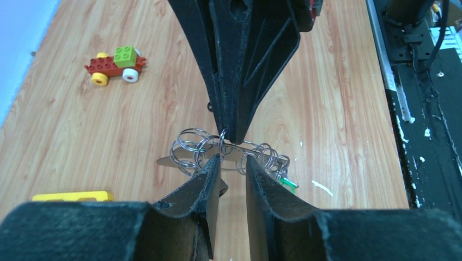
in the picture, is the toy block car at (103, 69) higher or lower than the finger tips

Higher

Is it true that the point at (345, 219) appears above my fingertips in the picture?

No

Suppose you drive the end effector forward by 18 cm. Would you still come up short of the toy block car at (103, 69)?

Yes

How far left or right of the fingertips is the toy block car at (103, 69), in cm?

24.9 left

